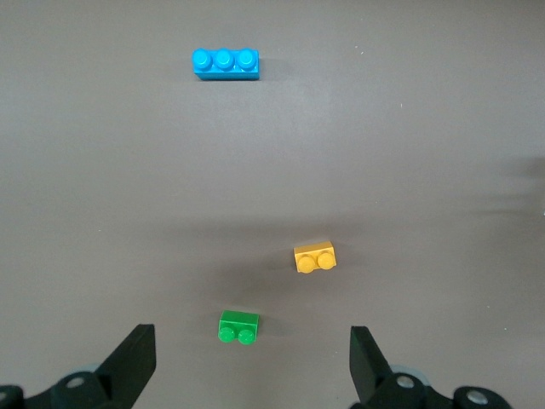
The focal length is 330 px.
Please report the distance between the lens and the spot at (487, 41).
I'd say 50 cm.

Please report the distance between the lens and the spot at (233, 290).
I'd say 57 cm.

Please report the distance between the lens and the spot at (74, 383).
I'd say 10 cm.

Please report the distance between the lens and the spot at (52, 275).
I'd say 56 cm.

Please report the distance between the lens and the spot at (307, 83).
I'd say 51 cm.

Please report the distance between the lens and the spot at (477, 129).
I'd say 52 cm.

